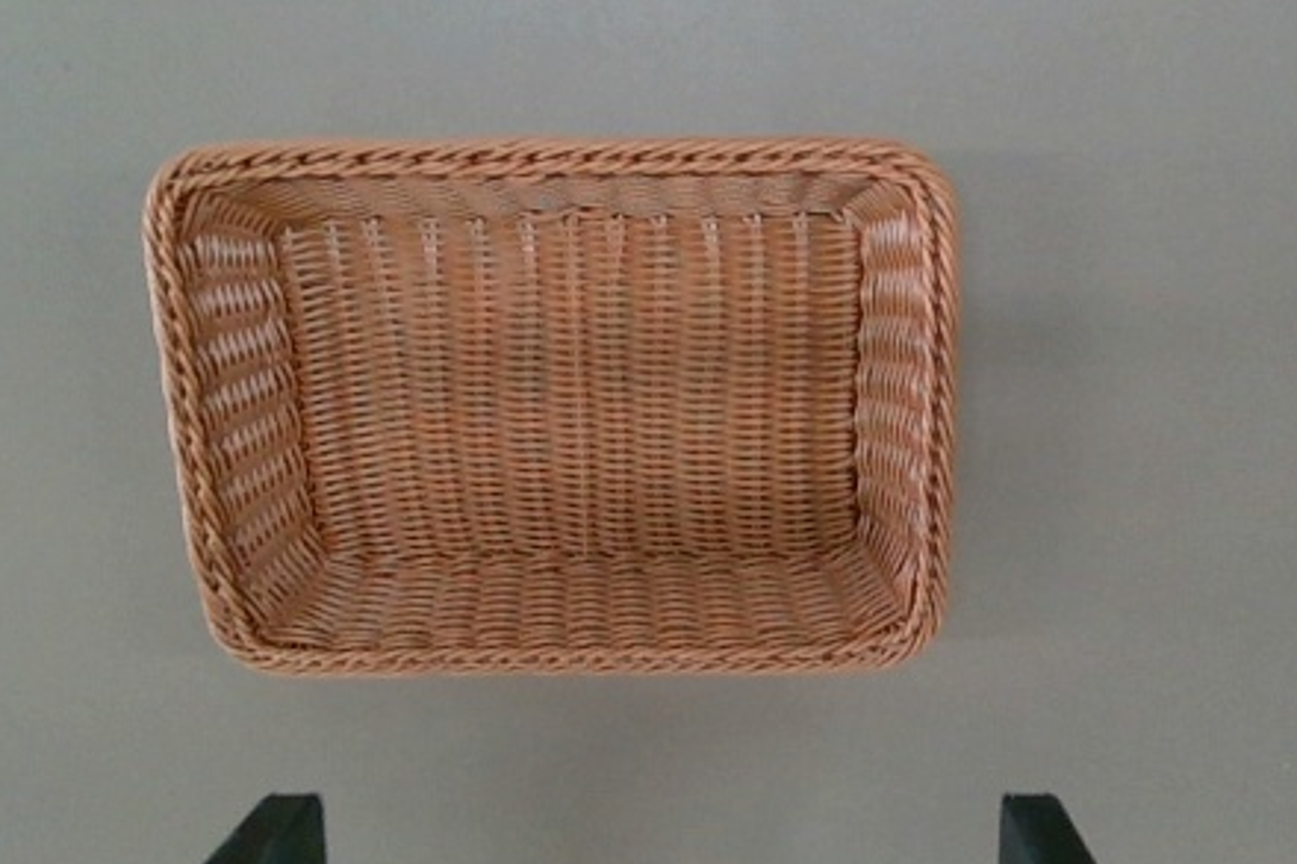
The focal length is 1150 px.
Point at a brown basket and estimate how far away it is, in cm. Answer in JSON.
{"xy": [529, 405], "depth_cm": 56.0}
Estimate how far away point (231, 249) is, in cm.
50.8
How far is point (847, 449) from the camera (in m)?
0.57
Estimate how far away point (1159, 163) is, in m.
0.54
